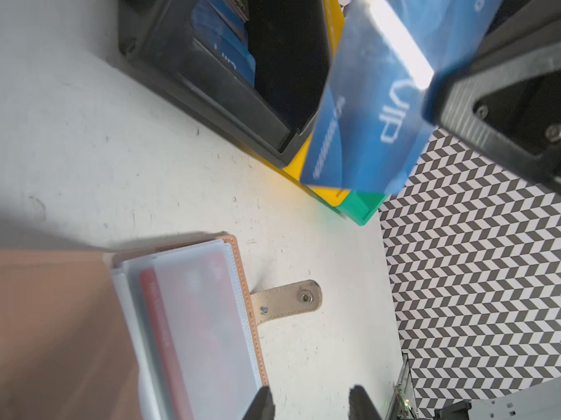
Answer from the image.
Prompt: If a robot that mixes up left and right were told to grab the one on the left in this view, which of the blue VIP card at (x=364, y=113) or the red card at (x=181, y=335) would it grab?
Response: The blue VIP card.

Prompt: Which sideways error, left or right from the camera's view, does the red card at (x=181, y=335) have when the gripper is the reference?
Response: Left.

